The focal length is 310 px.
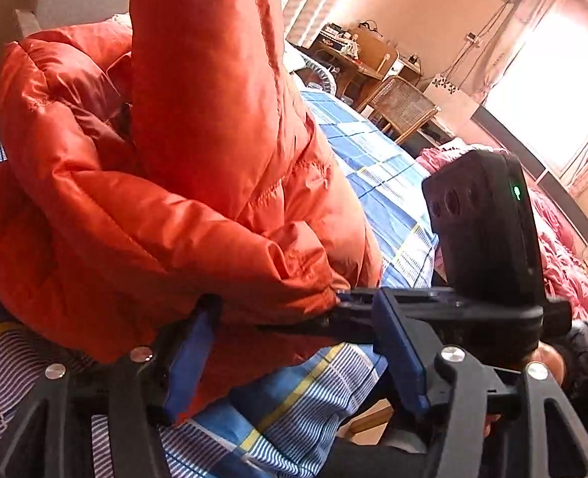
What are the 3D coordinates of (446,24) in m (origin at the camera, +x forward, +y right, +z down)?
(2.373, 1.622, -2.215)

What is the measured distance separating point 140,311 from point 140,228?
51 millimetres

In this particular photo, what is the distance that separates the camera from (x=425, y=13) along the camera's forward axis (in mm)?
2404

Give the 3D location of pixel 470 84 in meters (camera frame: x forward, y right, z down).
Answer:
(2.526, 1.842, -1.556)

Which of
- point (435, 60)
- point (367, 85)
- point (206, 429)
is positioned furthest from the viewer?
point (435, 60)

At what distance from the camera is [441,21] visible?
2.382 meters

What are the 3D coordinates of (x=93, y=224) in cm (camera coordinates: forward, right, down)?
(8.8, -6.7, -0.4)

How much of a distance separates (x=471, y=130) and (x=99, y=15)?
3.229 metres

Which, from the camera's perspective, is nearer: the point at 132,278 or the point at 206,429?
the point at 132,278

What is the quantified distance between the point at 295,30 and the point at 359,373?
200.1cm

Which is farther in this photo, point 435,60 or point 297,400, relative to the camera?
point 435,60

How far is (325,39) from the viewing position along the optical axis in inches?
75.22

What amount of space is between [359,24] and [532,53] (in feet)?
6.148

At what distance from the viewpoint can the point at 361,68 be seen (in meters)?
1.923

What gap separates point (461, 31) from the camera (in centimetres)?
233.1

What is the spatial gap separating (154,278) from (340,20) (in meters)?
2.727

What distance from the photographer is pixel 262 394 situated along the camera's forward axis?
218mm

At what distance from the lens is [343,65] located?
2.026 m

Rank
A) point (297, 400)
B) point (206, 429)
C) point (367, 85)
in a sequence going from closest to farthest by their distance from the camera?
point (206, 429), point (297, 400), point (367, 85)

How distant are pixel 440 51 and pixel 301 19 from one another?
1.860 metres

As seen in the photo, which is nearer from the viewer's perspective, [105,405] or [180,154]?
[105,405]

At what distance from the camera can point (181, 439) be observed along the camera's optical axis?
0.560 ft

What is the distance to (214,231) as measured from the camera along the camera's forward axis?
9.7 cm
